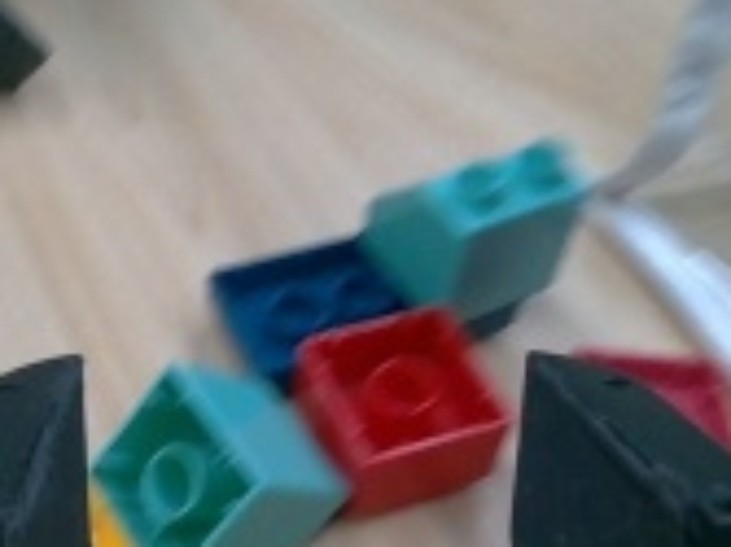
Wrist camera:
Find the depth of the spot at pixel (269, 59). approximately 30.1 cm
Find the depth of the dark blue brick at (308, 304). approximately 21.5 cm
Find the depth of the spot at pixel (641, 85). approximately 31.0 cm
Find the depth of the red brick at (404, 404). approximately 19.1 cm
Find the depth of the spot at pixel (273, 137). approximately 27.3 cm
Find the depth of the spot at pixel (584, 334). approximately 23.2 cm
